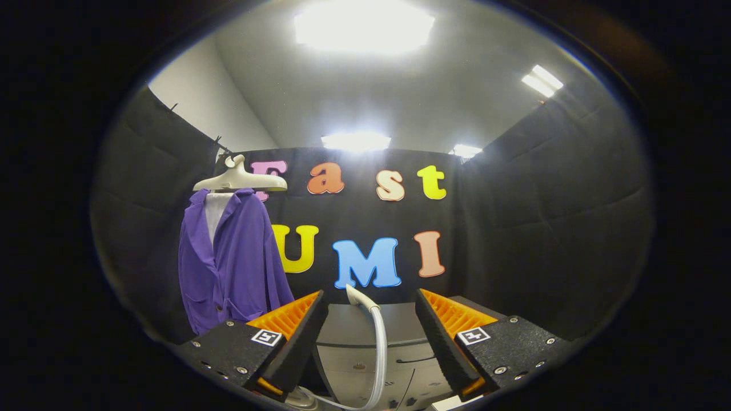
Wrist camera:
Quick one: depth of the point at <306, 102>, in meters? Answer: 2.12
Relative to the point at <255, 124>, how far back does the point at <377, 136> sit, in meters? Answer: 0.83
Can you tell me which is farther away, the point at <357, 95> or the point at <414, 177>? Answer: point at <357, 95>
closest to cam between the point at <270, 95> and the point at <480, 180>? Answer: point at <480, 180>
